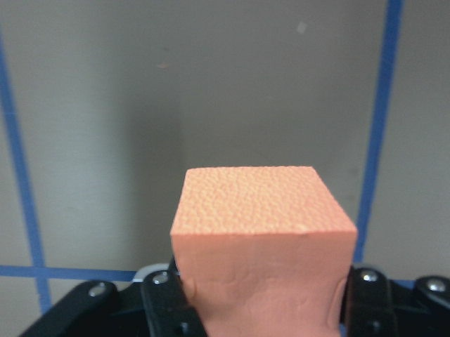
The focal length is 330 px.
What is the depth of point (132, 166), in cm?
24.2
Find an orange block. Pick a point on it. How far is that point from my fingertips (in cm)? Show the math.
Where the fingertips would meet: at (254, 247), depth ≈ 15.9 cm
Orange block: at (264, 239), depth ≈ 10.4 cm
Forward = object depth − fingertip depth = 10.4 − 15.9 = -5.5 cm
Right of the fingertips ≈ -0.1 cm
Down from the fingertips ≈ -1.6 cm
Distance = √(forward² + right² + down²) = √((-5.5)² + (-0.1)² + (-1.6)²) = 5.7 cm
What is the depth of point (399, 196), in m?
0.251
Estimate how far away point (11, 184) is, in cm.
24.5
